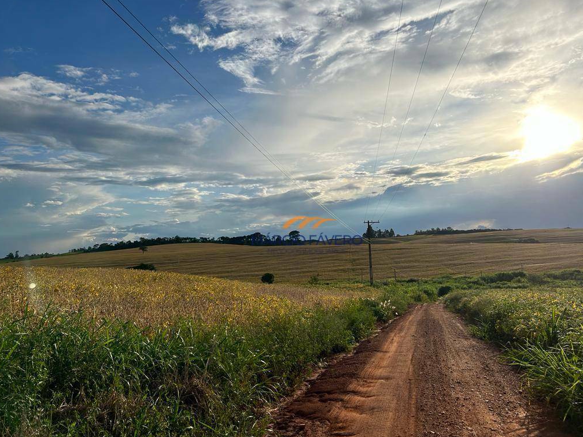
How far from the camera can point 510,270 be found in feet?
182

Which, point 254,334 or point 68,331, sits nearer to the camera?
point 68,331

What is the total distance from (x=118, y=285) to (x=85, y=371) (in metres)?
8.66

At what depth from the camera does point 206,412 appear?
208 inches

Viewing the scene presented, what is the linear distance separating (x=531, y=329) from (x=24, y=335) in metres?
10.0

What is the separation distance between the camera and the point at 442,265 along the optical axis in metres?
68.5

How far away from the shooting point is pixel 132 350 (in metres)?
5.78

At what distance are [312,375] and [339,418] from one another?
2676 mm

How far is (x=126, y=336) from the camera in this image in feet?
20.5

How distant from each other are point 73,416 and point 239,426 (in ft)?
6.42

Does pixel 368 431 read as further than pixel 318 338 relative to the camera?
No

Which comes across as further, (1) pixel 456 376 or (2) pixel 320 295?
(2) pixel 320 295

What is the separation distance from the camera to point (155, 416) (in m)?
4.75

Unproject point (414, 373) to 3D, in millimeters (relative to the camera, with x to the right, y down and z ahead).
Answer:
(2447, 3084, 8017)

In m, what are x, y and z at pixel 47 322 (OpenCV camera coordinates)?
(-3.49, 1.49, 5.75)

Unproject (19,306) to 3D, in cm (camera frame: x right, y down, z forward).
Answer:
(-481, 157, 713)

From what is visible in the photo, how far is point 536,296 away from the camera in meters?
15.1

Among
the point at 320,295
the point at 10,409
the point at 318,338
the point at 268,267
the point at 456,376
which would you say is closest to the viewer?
the point at 10,409

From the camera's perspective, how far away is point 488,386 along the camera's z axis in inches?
277

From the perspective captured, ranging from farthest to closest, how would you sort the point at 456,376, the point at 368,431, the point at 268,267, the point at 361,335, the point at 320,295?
1. the point at 268,267
2. the point at 320,295
3. the point at 361,335
4. the point at 456,376
5. the point at 368,431

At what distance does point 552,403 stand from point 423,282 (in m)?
49.3

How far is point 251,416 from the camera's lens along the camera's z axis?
5446mm

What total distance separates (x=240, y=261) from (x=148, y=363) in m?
72.4
